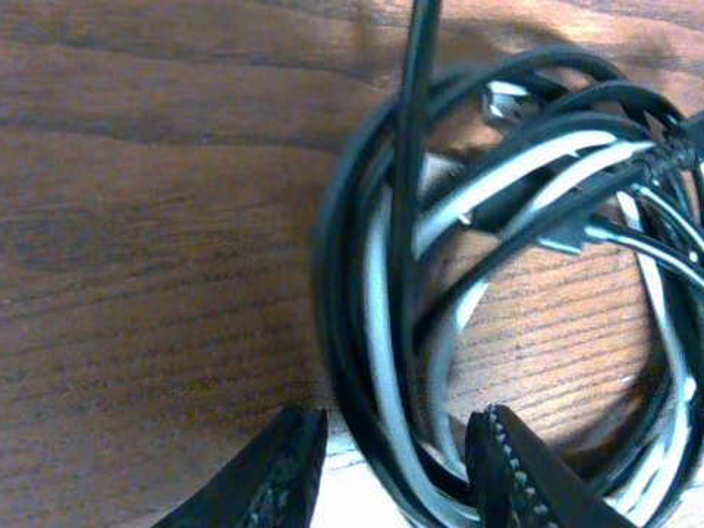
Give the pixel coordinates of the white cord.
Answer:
(495,178)

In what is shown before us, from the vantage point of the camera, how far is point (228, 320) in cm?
9.4

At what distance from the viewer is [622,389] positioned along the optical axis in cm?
12.4

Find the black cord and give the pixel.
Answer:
(351, 294)

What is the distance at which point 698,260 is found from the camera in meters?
0.111

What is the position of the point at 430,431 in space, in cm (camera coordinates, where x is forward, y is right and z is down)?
(9.9, 1.7, 3.5)

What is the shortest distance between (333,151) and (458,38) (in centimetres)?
3.8

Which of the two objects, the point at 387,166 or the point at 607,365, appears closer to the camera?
the point at 387,166

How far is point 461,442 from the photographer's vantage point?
2.97 inches

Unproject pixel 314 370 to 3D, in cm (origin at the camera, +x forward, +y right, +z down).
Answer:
(9.9, -0.7, 2.2)

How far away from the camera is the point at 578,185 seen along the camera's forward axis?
9.8cm

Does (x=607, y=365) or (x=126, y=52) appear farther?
(x=607, y=365)

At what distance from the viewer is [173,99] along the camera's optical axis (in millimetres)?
88

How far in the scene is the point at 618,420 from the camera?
125 mm

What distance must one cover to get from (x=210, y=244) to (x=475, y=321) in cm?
6.0

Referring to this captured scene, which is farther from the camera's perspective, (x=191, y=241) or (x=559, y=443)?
(x=559, y=443)

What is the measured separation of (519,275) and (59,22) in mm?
102

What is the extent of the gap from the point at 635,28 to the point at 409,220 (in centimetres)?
8.7

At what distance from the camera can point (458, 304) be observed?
3.85 inches
